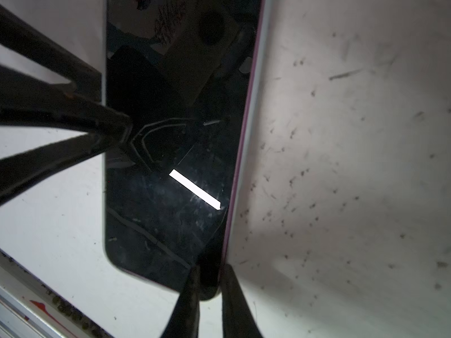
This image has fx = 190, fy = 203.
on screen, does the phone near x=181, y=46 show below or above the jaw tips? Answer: The phone near x=181, y=46 appears above the jaw tips in the picture.
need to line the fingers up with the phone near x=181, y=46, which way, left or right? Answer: Left for the phone near x=181, y=46.
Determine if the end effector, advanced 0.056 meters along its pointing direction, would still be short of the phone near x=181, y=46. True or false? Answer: False.
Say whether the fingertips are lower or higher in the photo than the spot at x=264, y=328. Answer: The fingertips are higher in the photo.
